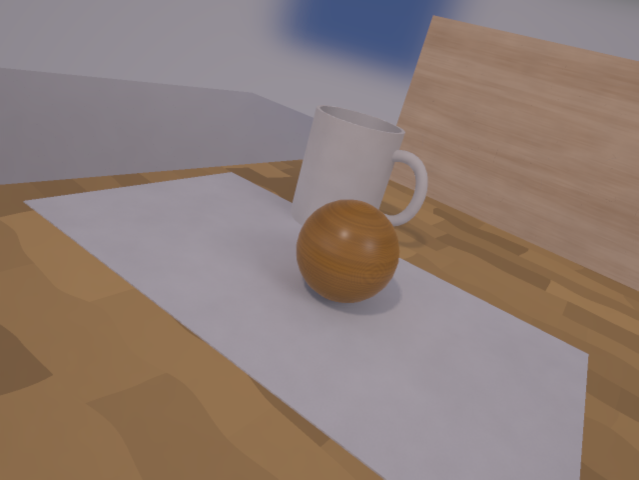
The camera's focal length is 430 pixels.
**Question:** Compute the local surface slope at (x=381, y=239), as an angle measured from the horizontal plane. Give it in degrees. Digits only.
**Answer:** 49

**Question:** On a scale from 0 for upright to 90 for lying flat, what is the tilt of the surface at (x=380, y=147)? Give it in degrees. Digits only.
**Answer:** 0

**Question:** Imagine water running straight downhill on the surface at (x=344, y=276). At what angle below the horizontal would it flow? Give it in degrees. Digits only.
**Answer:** 89

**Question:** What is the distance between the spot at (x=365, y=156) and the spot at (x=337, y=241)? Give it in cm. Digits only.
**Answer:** 12

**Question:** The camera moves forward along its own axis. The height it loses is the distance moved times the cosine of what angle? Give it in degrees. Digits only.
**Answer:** 65

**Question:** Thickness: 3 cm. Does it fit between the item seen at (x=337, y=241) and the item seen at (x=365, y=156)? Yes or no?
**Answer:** Yes.

